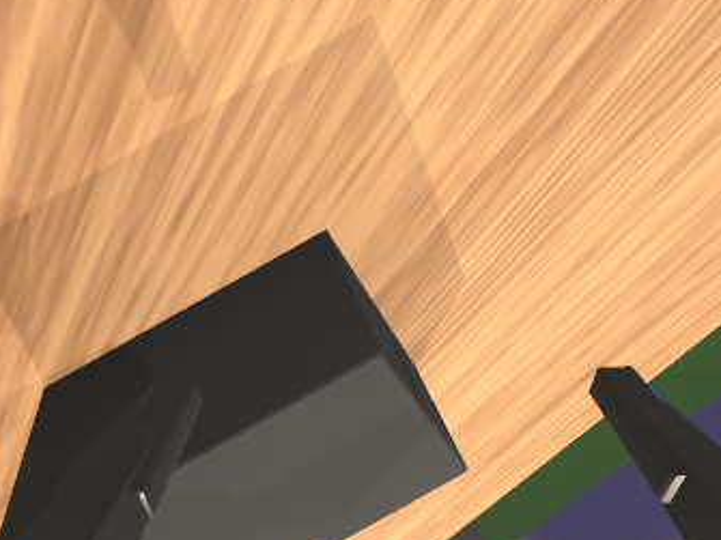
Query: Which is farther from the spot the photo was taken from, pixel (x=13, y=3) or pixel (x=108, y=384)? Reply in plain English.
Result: Pixel (x=108, y=384) is deeper.
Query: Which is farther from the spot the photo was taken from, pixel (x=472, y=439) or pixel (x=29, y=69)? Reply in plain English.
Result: Pixel (x=472, y=439) is deeper.
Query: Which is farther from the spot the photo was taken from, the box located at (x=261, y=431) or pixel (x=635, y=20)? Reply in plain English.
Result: Pixel (x=635, y=20) is deeper.
